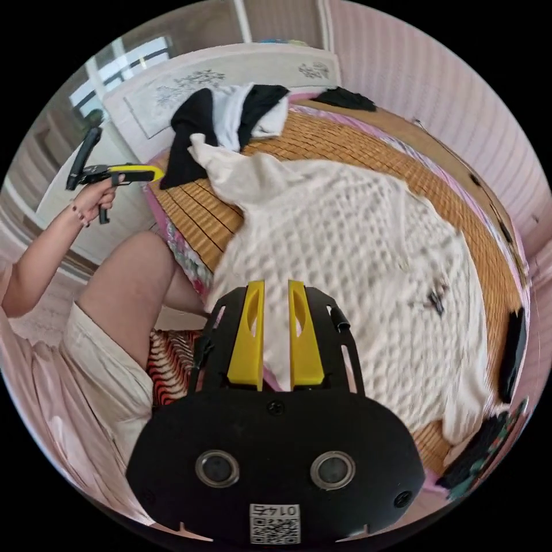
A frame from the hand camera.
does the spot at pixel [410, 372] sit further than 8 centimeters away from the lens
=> yes
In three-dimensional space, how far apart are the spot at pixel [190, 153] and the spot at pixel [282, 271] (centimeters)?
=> 45.5
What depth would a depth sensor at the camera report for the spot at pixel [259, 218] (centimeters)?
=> 28.7
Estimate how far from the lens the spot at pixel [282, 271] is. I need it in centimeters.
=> 25.6
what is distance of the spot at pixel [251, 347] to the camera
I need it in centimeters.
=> 7.0
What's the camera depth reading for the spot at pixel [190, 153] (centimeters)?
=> 34.3
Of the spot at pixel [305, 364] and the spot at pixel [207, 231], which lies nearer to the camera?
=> spot at pixel [305, 364]
